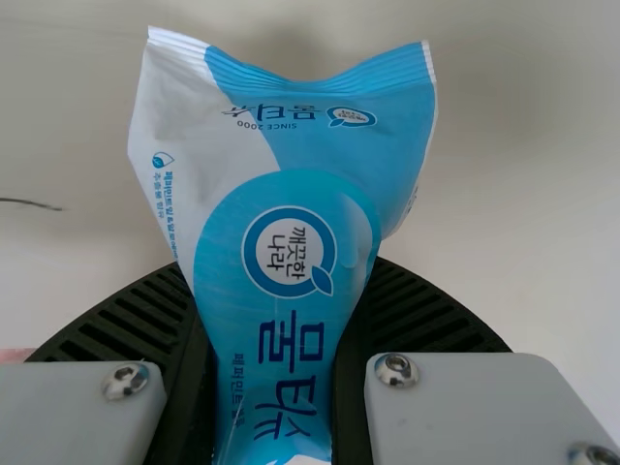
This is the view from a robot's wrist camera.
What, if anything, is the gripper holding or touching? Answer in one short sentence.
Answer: It is holding a blue and white packet with Korean writing on it.
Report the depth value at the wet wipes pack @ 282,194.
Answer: 0.082 m
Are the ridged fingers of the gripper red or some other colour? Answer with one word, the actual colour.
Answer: Black
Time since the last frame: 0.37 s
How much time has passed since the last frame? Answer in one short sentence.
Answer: 0.37 s has passed since the last frame.
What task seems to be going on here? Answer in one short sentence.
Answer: The gripper seems to be picking up or moving a small packet.
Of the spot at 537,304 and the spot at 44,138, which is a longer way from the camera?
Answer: The spot at 537,304
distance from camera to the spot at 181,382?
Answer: 0.074 m
